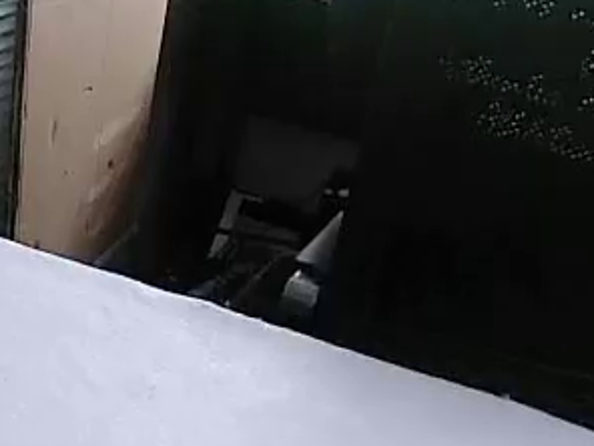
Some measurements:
What is the true 3D distance from the spot at pixel (318,173) to the spot at pixel (560,9), in cm? Leave out the unit.
Answer:
121.5
distance camera the spot at pixel (217,352)
Give it in cm. Leave out the unit.
Answer:
44.6
Which of the spot at pixel (105,362) or the spot at pixel (59,171) is the shorter distance from the camera?
Answer:
spot at pixel (105,362)
depth from camera for the spot at pixel (318,173)
Give it in cm. Leave out the unit.
Answer:
178.3
Work out how far the spot at pixel (560,9) is from the camera's viewpoint. Give it in cm. Leave out the unit.
Answer:
57.4
